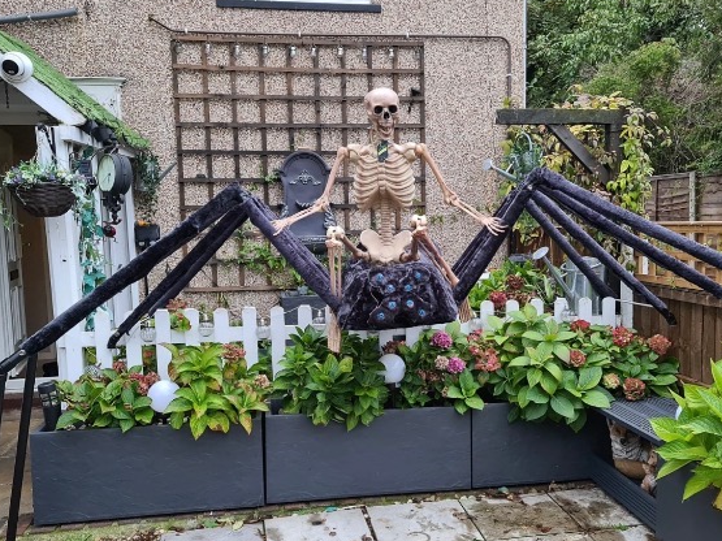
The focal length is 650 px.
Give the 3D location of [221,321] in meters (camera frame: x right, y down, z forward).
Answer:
(-0.85, 0.32, 3.99)

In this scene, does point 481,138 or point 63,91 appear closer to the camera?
point 63,91

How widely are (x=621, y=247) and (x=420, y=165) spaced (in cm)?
223

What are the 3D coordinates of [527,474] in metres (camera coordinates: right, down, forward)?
(1.04, 1.27, 3.98)

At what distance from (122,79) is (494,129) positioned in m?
3.74

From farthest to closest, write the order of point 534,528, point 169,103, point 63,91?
point 169,103, point 63,91, point 534,528

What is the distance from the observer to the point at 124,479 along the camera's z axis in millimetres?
3696

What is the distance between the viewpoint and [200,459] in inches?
147

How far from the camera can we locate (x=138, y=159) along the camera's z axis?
5.96 m

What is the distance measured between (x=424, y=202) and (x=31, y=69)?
12.9 ft

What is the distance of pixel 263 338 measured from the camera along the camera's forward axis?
14.0 ft

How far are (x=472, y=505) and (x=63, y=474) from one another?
2340mm

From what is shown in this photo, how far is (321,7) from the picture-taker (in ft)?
21.2

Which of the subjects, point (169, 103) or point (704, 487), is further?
point (169, 103)

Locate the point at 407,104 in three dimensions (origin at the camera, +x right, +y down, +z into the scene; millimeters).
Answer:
(486, -1708, 6728)

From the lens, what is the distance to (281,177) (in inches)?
254

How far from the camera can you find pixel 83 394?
3744mm

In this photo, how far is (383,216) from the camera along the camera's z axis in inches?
120

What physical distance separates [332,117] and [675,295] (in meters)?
3.76

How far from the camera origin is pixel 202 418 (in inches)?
141

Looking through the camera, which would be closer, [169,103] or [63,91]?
[63,91]

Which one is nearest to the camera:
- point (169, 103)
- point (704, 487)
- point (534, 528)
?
point (704, 487)

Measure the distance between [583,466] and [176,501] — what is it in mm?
2490
